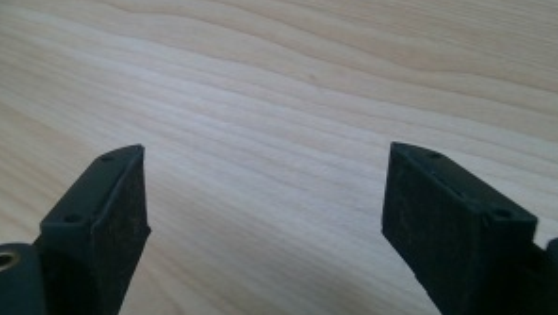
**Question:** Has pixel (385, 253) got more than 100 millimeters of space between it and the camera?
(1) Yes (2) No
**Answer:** (1)

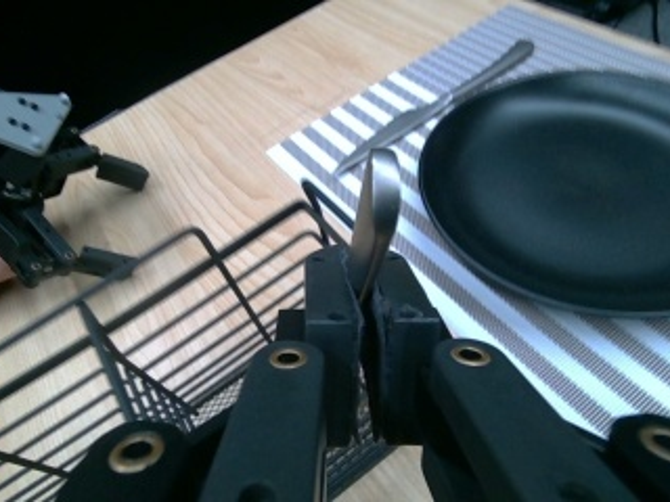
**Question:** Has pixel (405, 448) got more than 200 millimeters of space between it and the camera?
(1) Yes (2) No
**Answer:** (1)

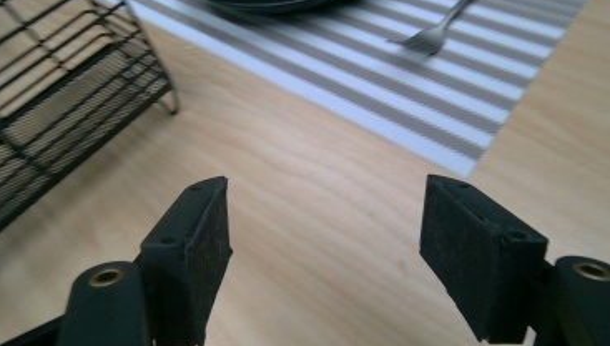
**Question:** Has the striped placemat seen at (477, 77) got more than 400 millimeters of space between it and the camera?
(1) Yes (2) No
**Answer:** (2)

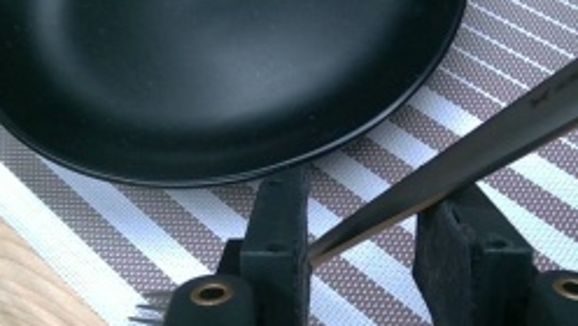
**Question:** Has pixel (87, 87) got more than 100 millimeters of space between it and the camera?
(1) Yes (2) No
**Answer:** (1)

